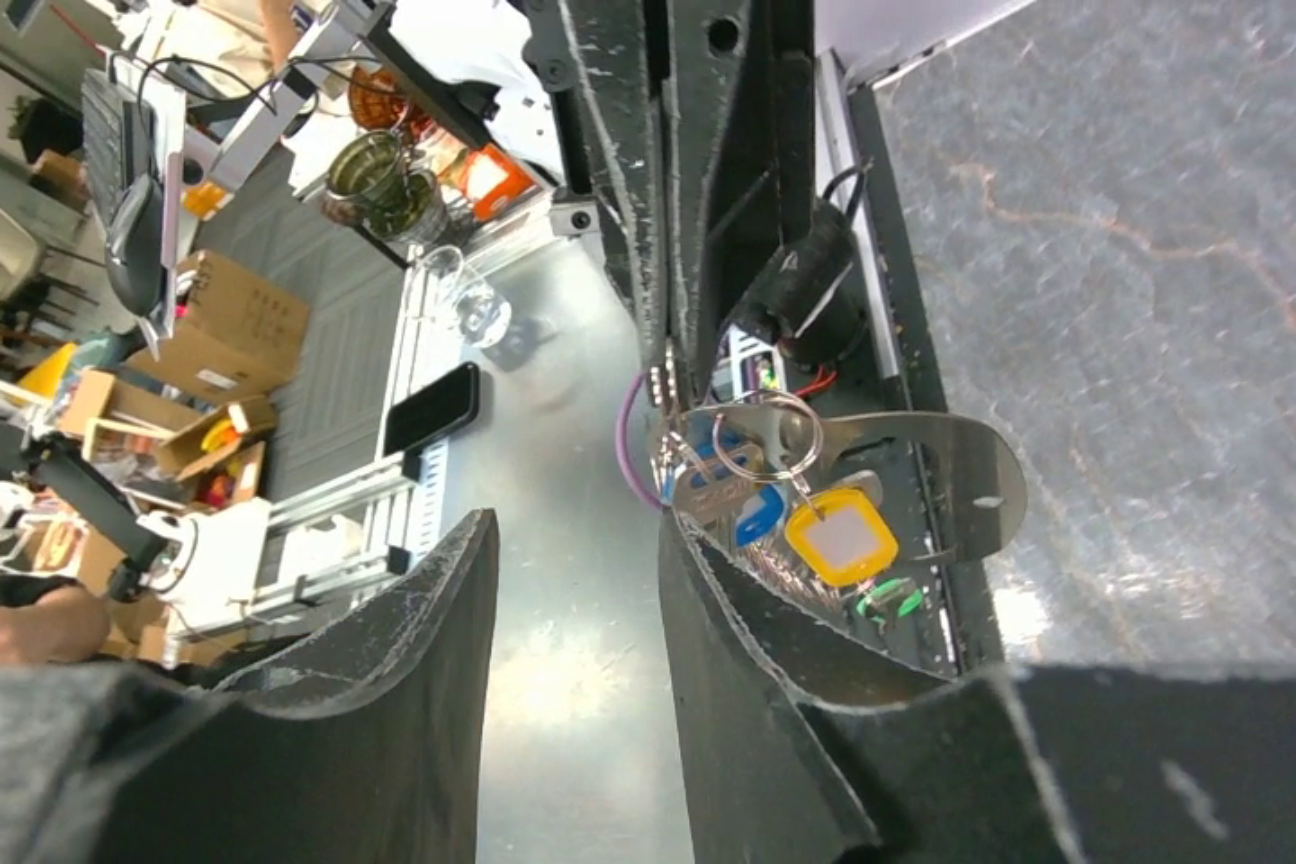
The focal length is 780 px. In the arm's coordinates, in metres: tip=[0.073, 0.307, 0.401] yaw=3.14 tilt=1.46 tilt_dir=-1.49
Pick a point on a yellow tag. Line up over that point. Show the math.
Yellow tag: pixel (846, 544)
Where the gripper would land: (1001, 766)
Offset right in the image ≈ 0.035 m (measured parallel to the ground, though from here the point appears left of the landing spot)
Offset up in the image ≈ 0.006 m
Image right, in the arm's axes = (cos(yaw), sin(yaw)) = (cos(3.14), sin(3.14)) = (-1.000, 0.002)
Image up, in the arm's axes = (-sin(yaw), cos(yaw)) = (-0.002, -1.000)
Move = offset right × image right + offset up × image up = 0.035 × (-1.000, 0.002) + 0.006 × (-0.002, -1.000) = (-0.035, -0.006) m
Goal = tip + move = (0.073, 0.307) + (-0.035, -0.006) = (0.038, 0.301) m
Length of the move = √((-0.035)² + (-0.006)²) = 0.036 m
Lined up to begin with (within 0.02 m)? 0.036 ≥ 0.02, so no
